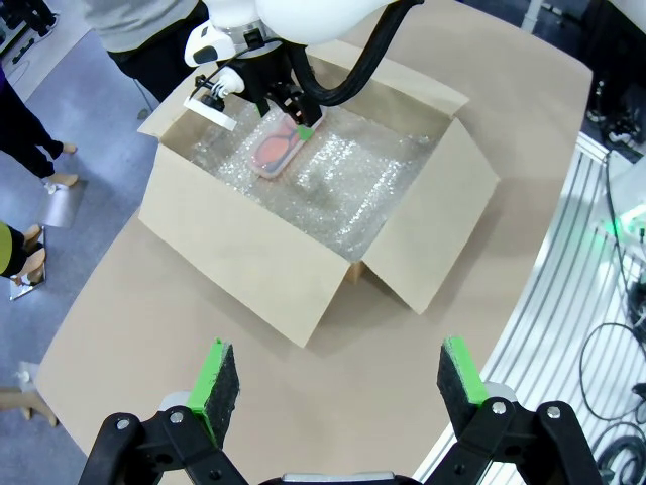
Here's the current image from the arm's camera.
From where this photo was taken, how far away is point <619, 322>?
0.572 m.
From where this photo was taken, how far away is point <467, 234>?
0.479 m.
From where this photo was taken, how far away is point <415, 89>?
0.509 m.
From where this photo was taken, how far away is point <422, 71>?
0.624 m.
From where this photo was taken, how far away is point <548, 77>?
0.602 m.
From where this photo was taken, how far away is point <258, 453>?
0.440 m.
